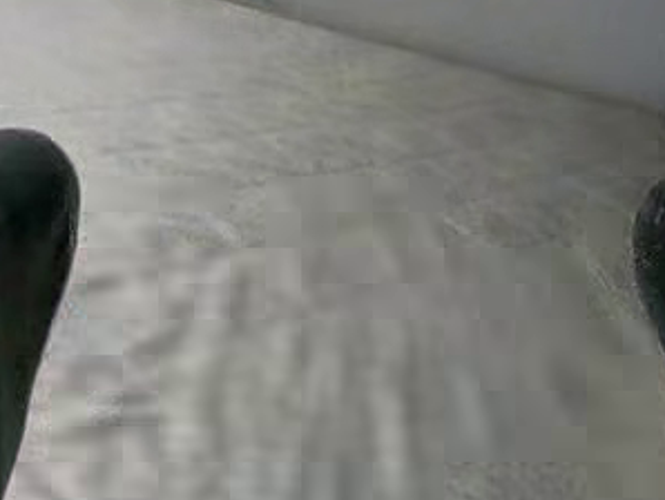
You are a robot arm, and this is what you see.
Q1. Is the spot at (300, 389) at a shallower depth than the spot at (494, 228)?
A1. Yes

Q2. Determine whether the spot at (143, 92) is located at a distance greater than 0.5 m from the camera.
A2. Yes

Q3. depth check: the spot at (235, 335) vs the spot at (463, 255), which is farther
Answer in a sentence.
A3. Of the spot at (235, 335) and the spot at (463, 255), the one sitting further away is the spot at (463, 255).

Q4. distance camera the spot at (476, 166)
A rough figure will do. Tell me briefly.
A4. The camera depth at the spot at (476, 166) is 1.11 m.

